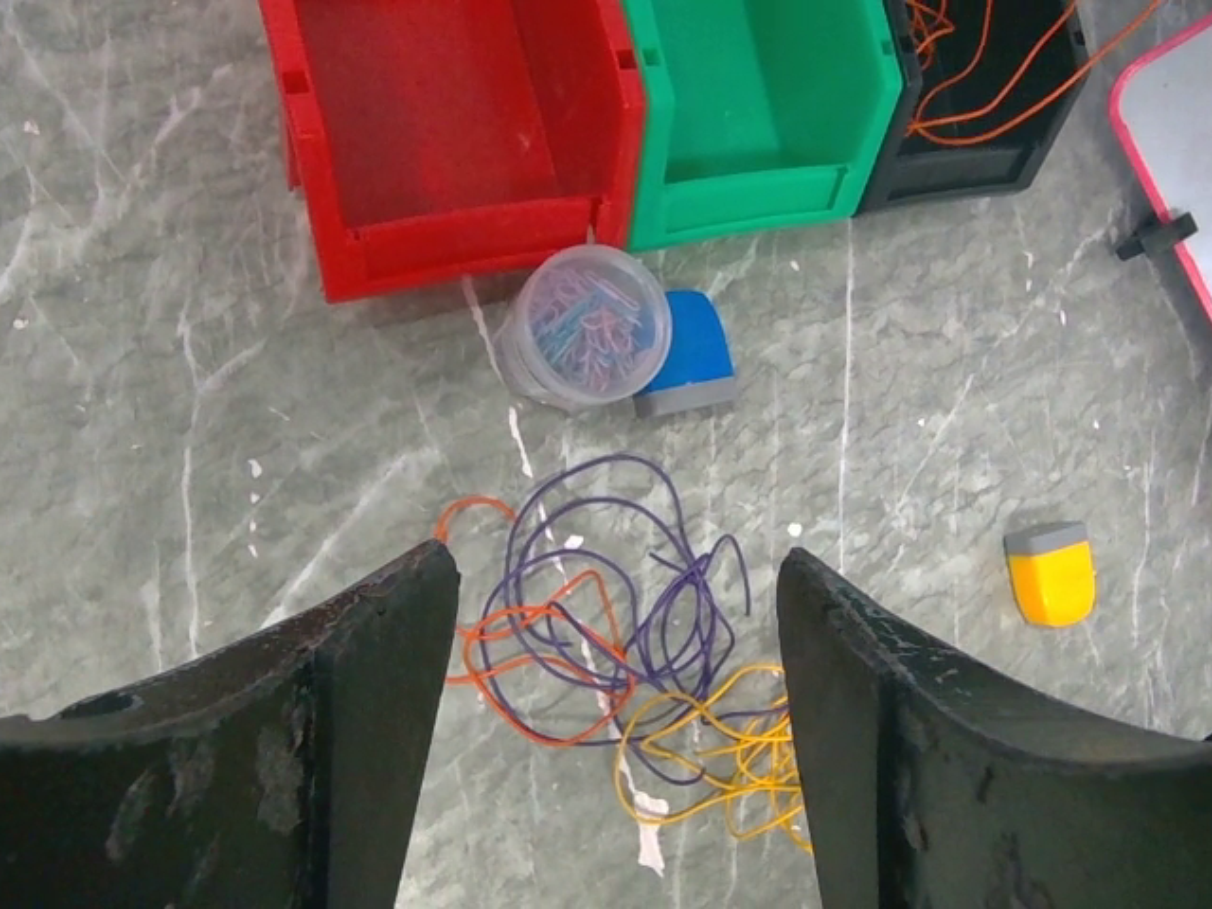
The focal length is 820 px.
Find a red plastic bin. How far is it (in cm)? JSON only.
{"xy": [463, 103], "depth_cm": 34.6}
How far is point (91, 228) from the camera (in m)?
0.290
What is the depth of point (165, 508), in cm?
29.4
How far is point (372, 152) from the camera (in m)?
0.329
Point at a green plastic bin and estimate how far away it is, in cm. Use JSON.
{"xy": [775, 80], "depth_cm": 39.7}
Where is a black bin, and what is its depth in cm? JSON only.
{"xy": [925, 169], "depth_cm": 38.9}
